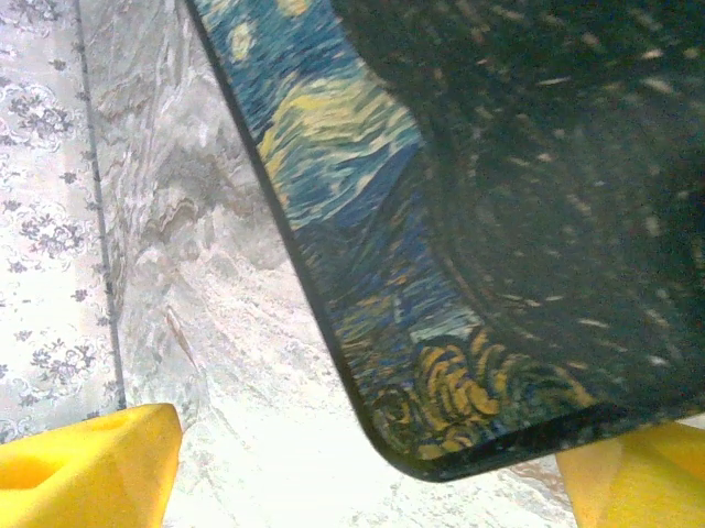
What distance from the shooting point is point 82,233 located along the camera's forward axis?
422 mm

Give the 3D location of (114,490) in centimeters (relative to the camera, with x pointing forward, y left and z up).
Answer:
(7.1, 4.0, -3.7)

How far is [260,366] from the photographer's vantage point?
0.801 ft

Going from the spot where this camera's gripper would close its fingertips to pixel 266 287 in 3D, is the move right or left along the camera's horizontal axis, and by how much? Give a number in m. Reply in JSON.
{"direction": "left", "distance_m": 0.052}

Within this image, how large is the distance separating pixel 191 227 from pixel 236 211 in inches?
2.11

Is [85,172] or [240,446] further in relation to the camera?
[85,172]

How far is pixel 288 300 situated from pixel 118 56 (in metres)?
0.28

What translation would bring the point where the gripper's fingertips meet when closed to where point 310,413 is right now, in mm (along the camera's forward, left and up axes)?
(126, 26, -40)

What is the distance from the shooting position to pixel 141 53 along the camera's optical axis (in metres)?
0.33

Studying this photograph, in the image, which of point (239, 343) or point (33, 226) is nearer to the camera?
point (239, 343)

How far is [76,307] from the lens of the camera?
40.8cm

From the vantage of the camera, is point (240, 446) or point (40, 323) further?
point (40, 323)

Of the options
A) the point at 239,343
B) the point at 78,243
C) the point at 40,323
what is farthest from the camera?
the point at 78,243

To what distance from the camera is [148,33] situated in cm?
32.0

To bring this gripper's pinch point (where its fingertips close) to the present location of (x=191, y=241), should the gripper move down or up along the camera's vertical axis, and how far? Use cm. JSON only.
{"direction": "up", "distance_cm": 5.1}

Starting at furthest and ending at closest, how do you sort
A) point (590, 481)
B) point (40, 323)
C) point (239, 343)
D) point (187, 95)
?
1. point (40, 323)
2. point (187, 95)
3. point (239, 343)
4. point (590, 481)

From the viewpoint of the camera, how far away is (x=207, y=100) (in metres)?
0.27

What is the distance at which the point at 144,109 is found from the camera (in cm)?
32.8

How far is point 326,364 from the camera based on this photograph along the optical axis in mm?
210

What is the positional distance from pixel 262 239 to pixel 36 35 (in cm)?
38.4

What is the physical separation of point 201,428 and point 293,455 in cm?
9.6

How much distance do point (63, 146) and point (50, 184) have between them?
0.139 feet

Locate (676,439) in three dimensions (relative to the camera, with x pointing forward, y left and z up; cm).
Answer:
(7.0, -5.2, -2.9)

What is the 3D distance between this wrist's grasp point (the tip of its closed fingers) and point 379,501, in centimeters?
12.1

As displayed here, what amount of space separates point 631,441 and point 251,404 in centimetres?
21.7

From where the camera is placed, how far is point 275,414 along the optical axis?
9.33 inches

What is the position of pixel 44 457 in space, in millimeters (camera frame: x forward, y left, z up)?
(71, 52, -32)
